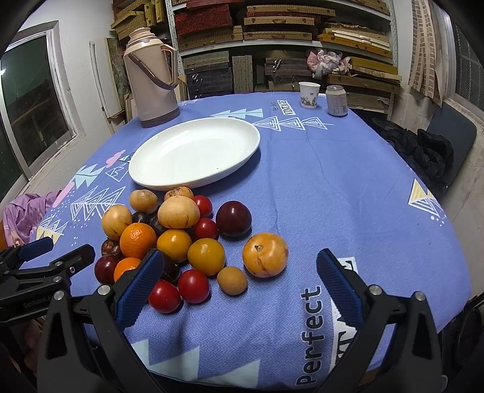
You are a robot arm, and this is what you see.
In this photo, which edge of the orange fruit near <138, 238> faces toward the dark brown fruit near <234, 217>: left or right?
right
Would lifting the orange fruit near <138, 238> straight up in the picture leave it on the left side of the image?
yes
